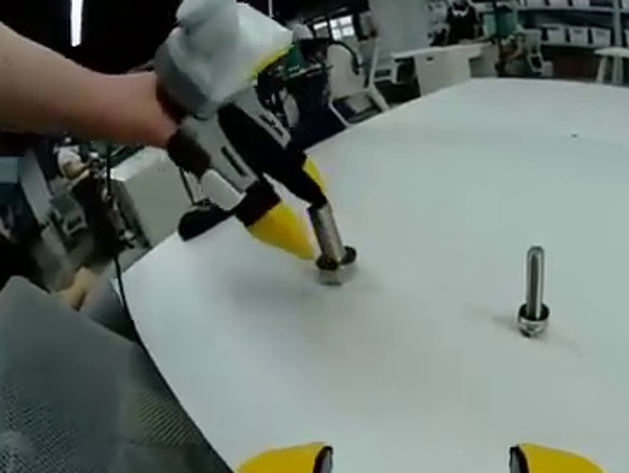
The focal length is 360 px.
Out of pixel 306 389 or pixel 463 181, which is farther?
pixel 463 181

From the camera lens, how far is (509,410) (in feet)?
0.51

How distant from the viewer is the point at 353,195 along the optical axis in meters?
0.47

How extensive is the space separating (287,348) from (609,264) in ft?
0.85

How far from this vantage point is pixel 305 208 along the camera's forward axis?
48.3 centimetres

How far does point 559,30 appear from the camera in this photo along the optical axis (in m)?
3.42

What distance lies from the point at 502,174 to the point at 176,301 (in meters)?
0.41

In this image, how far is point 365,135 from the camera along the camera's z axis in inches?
28.49

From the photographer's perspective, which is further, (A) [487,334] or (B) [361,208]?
(B) [361,208]

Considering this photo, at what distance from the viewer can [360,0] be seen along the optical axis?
5.09 m

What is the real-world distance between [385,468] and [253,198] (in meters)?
0.19

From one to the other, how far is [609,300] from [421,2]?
573.2 cm

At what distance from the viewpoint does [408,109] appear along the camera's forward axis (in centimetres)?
83.4

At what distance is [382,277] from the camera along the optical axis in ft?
0.97

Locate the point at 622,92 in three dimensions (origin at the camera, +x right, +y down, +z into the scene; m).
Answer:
(0.759, -0.430, 0.641)

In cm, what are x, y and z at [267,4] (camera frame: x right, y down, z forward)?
(-13.2, -49.5, 66.0)

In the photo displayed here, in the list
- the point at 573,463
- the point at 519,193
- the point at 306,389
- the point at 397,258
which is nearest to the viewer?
the point at 573,463

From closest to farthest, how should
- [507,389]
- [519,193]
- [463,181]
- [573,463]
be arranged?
[573,463] → [507,389] → [519,193] → [463,181]

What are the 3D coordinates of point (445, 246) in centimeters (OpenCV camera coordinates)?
(11.4, 0.8, 30.1)

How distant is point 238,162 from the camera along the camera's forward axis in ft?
0.82

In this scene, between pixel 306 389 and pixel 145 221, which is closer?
pixel 306 389

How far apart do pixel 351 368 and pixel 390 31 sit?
6017mm

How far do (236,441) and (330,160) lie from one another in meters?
0.51
